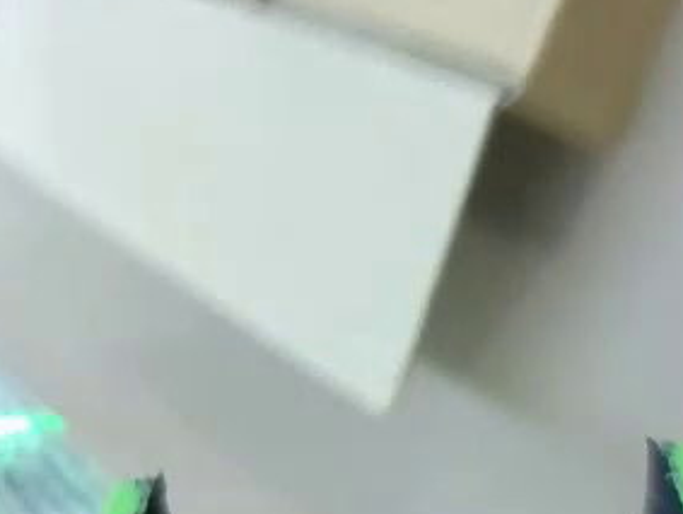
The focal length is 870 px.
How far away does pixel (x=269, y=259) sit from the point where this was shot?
Approx. 33.2cm
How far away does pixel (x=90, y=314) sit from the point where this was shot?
Approx. 56.2cm
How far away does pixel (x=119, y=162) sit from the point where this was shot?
Approx. 39.0cm
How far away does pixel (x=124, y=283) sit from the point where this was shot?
Approx. 54.2cm
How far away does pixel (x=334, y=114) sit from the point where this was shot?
Approx. 31.5cm
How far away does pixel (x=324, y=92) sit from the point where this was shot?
Approx. 31.8cm
